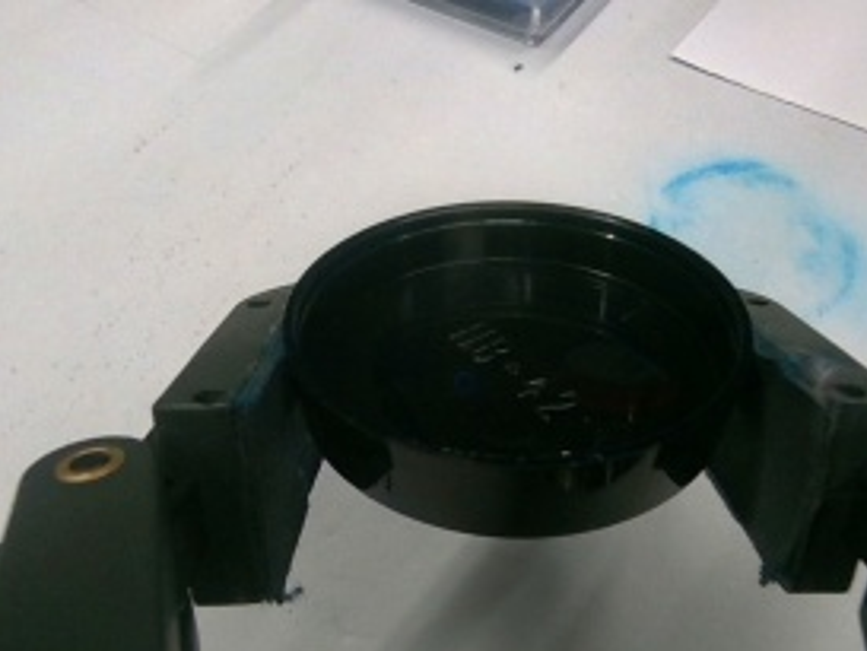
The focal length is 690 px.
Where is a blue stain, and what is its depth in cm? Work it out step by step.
Pixel: (735, 204)
Endpoints: (680, 172), (855, 293)
Span in pixels = sqrt((855 - 680)^2 + (293 - 172)^2) = 213 px
Real span ≈ 4.9 cm
Depth = focal length * real span / span in pixels = 690 * 4.9 / 213 = 15.9 cm
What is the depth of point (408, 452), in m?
0.072
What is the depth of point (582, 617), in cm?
12.4
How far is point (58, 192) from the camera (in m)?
0.194
